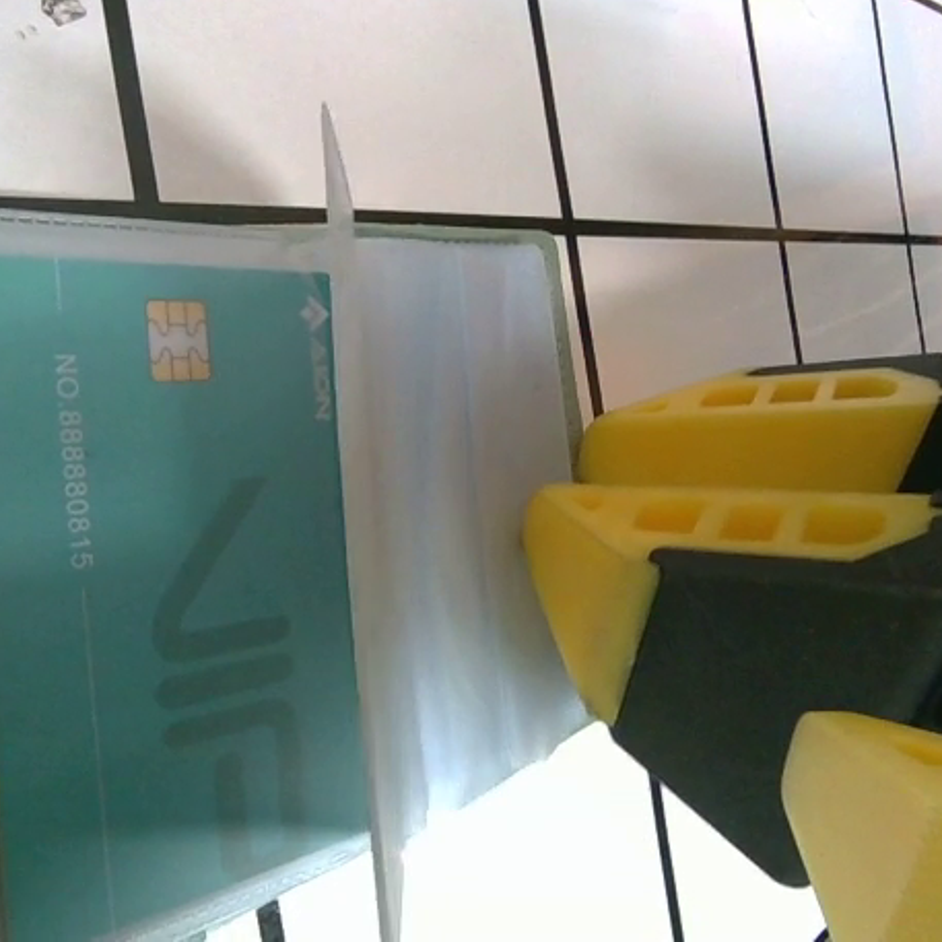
[request] State the lateral offset of the teal credit card near (153, 431) with respect to the gripper tips. [m]
[reply] 0.031 m left
[request] What is the remaining forward travel for the fingers to reach the teal credit card near (153, 431), in m?
[reply] 0.030 m
[request] Measure how far the teal credit card near (153, 431) sits above or below the gripper's centerline in the wrist view. [m]
[reply] 0.026 m up
